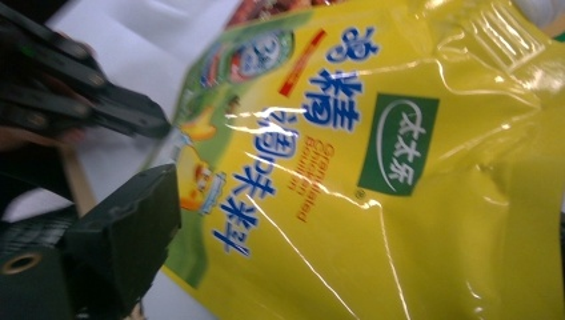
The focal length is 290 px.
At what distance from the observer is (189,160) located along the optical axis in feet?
0.418

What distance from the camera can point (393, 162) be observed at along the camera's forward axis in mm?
112

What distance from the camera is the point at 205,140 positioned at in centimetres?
13.1

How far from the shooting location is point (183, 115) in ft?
0.518

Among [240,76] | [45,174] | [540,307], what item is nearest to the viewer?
[540,307]

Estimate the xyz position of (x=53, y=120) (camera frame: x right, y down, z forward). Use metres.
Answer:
(-0.135, -0.024, 0.171)

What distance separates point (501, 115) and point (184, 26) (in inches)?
9.54

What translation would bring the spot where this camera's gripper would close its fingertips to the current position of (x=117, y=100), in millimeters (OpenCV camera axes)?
(-110, -45, 65)

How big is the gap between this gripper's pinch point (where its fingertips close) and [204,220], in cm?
4.3

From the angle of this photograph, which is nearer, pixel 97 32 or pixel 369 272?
pixel 369 272

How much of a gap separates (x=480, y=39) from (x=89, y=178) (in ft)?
0.830

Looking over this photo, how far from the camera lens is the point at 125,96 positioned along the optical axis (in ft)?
0.585

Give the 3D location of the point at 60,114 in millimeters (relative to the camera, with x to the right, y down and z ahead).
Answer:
(-130, -27, 169)

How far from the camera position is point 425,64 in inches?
4.30

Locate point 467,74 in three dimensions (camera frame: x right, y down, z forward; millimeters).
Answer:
(69, -32, 107)

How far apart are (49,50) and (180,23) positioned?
0.110 m

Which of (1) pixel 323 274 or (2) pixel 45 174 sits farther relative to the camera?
(2) pixel 45 174

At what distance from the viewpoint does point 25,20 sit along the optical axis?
17.1 centimetres

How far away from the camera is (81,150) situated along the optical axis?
23.9 centimetres

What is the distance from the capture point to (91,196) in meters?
0.211

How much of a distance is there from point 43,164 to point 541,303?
0.327 meters

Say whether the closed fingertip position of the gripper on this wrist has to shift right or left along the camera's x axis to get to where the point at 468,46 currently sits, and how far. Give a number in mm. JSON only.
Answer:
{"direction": "right", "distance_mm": 57}

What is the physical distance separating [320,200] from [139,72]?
22.3 cm

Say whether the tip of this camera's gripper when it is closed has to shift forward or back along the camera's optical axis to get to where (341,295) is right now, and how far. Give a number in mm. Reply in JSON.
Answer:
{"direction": "back", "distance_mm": 19}

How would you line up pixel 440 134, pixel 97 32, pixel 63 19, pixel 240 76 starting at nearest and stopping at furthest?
pixel 440 134
pixel 240 76
pixel 97 32
pixel 63 19

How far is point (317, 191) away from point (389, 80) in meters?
0.051
